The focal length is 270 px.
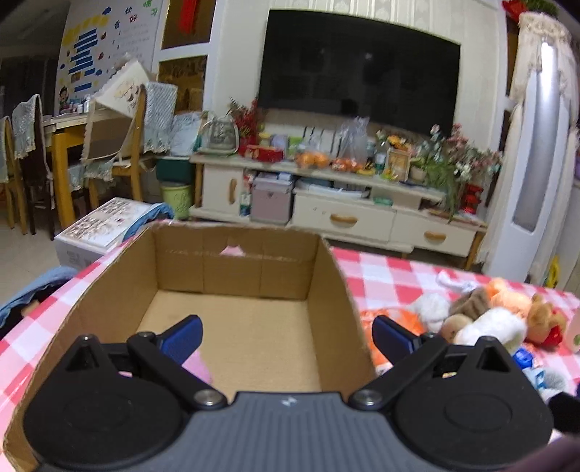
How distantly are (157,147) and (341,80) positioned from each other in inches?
42.28

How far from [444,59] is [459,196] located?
2.663ft

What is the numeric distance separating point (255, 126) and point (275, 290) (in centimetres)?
132.4

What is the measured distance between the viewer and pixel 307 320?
1.009ft

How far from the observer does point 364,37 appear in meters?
1.081

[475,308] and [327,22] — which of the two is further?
[327,22]

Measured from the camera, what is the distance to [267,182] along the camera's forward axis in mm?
1282

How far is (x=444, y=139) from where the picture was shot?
1222mm

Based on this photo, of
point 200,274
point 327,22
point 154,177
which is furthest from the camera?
point 154,177

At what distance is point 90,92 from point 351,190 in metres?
2.253

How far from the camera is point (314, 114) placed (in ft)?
4.506

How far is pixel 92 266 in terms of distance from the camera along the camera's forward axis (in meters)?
0.348

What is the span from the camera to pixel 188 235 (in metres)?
0.297

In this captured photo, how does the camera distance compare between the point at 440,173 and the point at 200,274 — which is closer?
the point at 200,274

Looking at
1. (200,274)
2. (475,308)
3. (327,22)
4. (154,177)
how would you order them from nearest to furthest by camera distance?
(475,308), (200,274), (327,22), (154,177)

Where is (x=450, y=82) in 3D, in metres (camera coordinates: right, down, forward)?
(0.909, -0.965, 1.087)

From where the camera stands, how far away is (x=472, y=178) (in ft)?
4.291

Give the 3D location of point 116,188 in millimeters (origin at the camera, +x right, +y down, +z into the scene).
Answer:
(-1222, -468, 1609)

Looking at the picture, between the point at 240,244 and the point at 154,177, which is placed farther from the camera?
the point at 154,177

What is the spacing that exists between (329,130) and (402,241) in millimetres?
729

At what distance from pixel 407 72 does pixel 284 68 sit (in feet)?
2.228

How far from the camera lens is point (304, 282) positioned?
1.053 feet

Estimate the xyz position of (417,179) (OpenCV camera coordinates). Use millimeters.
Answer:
(681, -396, 1284)
